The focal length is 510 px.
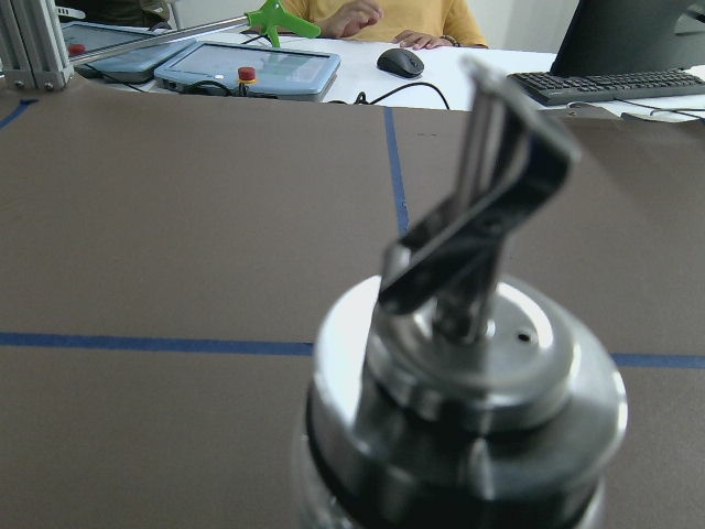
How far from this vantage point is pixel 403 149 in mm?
534

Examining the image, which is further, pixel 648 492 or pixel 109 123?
pixel 109 123

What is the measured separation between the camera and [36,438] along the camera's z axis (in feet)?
0.81

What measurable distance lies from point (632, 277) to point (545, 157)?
0.33 meters

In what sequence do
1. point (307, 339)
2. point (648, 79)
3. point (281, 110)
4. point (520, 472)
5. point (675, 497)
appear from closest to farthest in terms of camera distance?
1. point (520, 472)
2. point (675, 497)
3. point (307, 339)
4. point (281, 110)
5. point (648, 79)

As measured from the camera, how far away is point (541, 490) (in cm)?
12.6

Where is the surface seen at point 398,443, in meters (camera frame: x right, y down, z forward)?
(0.012, 0.047, 0.132)

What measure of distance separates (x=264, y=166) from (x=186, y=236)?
0.13m

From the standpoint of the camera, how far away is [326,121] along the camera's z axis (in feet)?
1.90

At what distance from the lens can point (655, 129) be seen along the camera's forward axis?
24.89 inches

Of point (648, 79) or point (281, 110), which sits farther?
point (648, 79)

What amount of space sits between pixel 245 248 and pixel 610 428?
0.952ft

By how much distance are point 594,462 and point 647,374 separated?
0.21 m

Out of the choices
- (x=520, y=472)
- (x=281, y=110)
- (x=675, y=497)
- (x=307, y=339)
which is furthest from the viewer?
(x=281, y=110)

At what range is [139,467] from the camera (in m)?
0.24

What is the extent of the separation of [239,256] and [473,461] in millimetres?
274

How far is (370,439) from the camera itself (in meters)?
0.13

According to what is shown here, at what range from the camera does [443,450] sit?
131 millimetres

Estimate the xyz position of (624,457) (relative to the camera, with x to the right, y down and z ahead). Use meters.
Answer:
(0.139, 0.101, 0.262)

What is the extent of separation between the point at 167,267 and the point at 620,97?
0.98 metres

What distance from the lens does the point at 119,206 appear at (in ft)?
1.35

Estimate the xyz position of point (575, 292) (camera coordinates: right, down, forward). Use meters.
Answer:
(0.159, 0.021, 0.366)

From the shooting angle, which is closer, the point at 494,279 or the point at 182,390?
the point at 494,279
